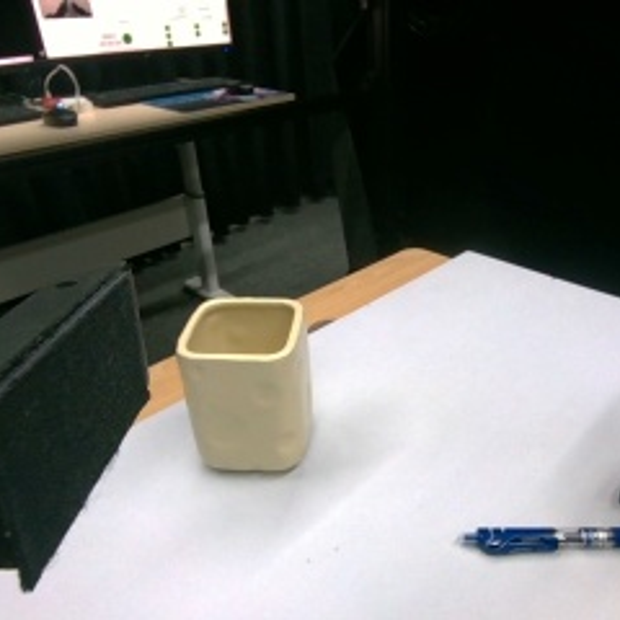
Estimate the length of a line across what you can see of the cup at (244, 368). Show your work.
True size ≈ 12.6 cm
Edges: (244, 298), (244, 468)
Size in the image = 468 - 298 = 170 px
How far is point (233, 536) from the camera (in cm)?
37.1
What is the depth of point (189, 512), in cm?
39.0
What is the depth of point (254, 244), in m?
2.518
